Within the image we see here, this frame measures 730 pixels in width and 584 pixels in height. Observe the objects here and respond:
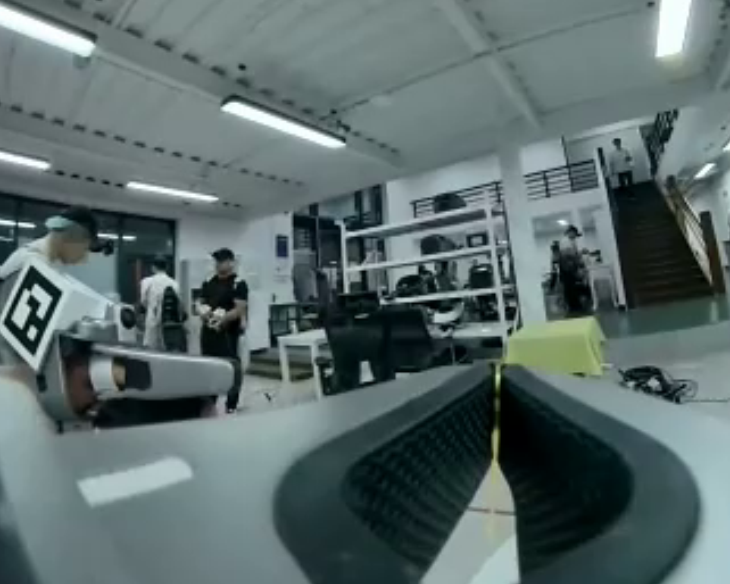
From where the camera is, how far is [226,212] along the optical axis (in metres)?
6.842

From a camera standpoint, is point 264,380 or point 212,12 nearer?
point 212,12

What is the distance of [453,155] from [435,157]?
0.275 m

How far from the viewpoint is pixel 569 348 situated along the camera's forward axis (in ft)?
7.382

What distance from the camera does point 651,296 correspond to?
168.20 inches

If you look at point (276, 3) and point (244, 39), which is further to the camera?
point (244, 39)

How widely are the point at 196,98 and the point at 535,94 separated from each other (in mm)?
3426

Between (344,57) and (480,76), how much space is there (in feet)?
4.085

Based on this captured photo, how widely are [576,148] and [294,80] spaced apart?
16.870ft

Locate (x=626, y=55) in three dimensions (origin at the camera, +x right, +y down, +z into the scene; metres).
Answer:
(2.189, -2.074, 1.945)

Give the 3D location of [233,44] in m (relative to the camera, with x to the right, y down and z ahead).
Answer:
(-1.162, -1.773, 2.342)

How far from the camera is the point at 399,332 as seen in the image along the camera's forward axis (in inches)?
125.27

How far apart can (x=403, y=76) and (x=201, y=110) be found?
212.1 centimetres

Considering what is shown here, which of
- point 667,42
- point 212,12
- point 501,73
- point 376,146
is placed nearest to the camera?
point 667,42

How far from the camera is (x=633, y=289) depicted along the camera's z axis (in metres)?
4.466

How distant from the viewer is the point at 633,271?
14.828ft

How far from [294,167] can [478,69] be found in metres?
3.192

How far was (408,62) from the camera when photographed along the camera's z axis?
2510mm

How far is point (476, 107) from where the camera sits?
10.594ft

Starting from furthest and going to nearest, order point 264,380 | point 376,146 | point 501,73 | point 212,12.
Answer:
point 264,380 > point 376,146 > point 501,73 > point 212,12

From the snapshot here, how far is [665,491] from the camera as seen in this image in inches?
2.36

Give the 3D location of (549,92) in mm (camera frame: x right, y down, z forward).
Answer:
(1773, -2034, 2755)

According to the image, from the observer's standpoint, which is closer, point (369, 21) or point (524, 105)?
point (369, 21)
